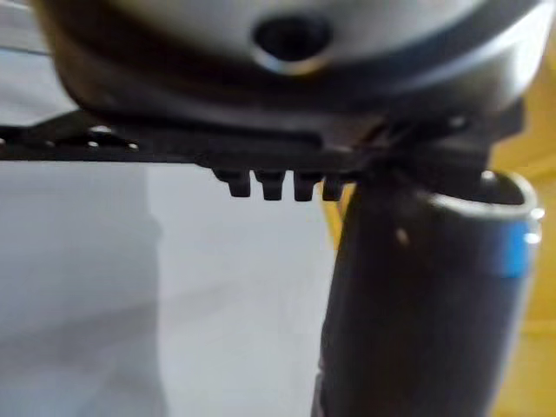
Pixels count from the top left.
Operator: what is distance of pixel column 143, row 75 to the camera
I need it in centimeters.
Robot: The camera is 4.4cm from pixel column 143, row 75.
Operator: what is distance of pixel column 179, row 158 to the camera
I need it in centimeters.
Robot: The camera is 16.6cm from pixel column 179, row 158.
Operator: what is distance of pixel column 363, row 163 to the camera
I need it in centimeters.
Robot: The camera is 6.3cm from pixel column 363, row 163.
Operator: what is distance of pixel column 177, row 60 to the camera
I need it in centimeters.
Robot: The camera is 4.6cm from pixel column 177, row 60.
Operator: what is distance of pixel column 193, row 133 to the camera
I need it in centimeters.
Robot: The camera is 5.7cm from pixel column 193, row 133.
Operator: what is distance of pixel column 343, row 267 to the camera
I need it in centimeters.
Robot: The camera is 6.5cm from pixel column 343, row 267.
